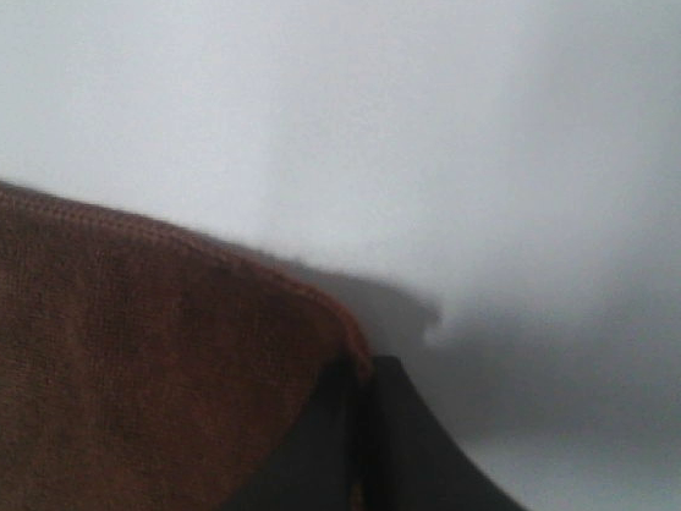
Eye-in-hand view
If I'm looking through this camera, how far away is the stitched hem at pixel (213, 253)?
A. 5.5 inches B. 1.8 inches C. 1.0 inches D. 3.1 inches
A
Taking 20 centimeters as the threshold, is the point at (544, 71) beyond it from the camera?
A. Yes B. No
B
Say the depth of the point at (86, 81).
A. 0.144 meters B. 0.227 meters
A
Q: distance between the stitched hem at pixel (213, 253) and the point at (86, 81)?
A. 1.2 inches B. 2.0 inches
B
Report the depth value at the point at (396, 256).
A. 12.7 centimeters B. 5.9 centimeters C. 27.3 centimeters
A
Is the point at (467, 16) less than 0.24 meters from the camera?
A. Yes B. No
A
